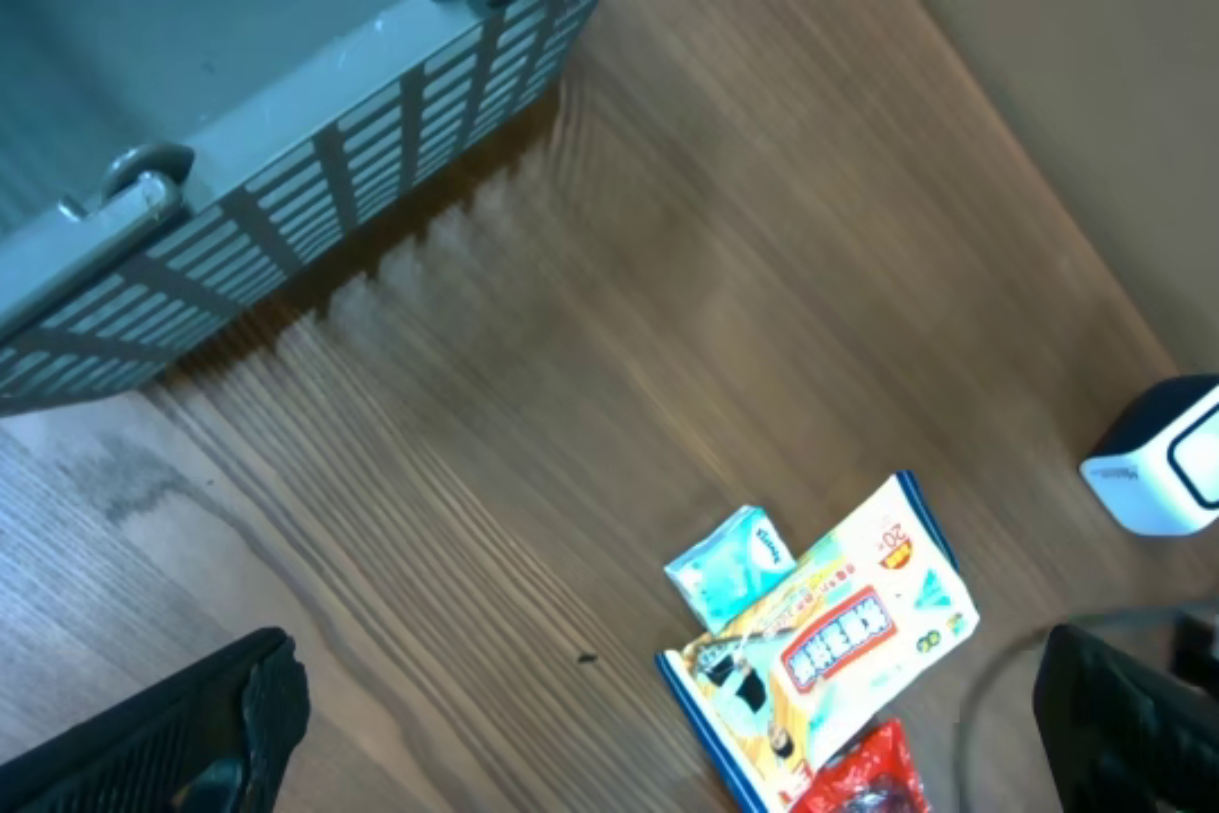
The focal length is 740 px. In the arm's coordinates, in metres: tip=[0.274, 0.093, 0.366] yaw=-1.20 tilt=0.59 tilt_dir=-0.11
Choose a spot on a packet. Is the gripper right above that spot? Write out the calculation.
Packet: pixel (739, 563)
Where the gripper would land: (490, 494)
Error right in the image ~ 0.156 m
Error up in the image ~ -0.045 m
Image right, in the arm's axes = (cos(yaw), sin(yaw)) = (cos(-1.20), sin(-1.20)) = (0.362, -0.932)
Image up, in the arm's axes = (-sin(yaw), cos(yaw)) = (0.932, 0.362)
Move = error right * image right + error up * image up = 0.156 * (0.362, -0.932) + (-0.045) * (0.932, 0.362) = (0.015, -0.162) m
Goal = tip + move = (0.274, 0.093) + (0.015, -0.162) = (0.289, -0.069) m
Distance to move = sqrt(0.015**2 + (-0.162)**2) = 0.163 m
Lined up (within 0.02 m)? 0.163 >= 0.02, so no
